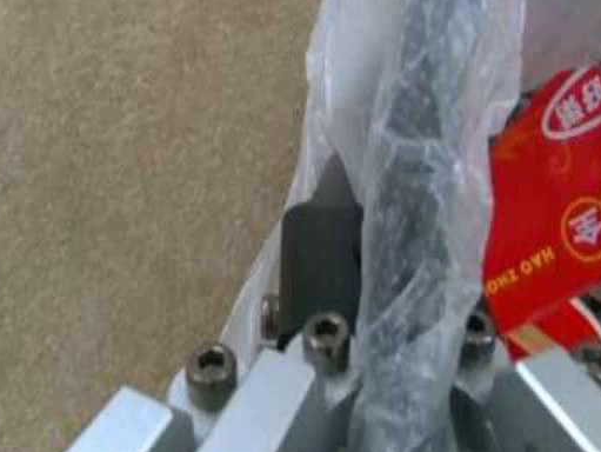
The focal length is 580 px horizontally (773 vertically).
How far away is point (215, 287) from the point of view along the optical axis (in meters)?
0.390

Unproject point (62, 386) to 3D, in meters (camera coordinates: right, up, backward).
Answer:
(-0.147, -0.074, -0.357)

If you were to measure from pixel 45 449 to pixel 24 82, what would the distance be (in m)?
0.183

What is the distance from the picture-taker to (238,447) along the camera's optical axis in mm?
78

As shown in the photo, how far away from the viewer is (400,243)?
0.325ft

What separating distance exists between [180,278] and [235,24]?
15.4cm

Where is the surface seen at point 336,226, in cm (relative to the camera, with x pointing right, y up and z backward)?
(0.8, 0.0, -12.5)

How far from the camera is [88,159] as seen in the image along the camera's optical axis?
0.387 metres

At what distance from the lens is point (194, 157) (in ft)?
1.328

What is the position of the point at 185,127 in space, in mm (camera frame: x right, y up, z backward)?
(-82, 53, -408)

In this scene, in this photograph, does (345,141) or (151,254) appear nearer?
(345,141)

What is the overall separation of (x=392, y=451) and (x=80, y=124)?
13.70 inches

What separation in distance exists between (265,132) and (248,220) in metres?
0.053

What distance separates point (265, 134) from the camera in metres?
0.421

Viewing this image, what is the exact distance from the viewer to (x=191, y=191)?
0.399 metres

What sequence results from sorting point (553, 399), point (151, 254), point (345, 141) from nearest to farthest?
point (553, 399) < point (345, 141) < point (151, 254)

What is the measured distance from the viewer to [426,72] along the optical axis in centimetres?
9.9

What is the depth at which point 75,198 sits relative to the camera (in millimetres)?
380

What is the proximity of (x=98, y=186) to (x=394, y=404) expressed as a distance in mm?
328

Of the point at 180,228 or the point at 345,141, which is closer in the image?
the point at 345,141

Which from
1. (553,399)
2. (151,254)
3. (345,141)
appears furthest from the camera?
(151,254)

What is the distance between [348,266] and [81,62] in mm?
337

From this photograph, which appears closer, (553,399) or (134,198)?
(553,399)
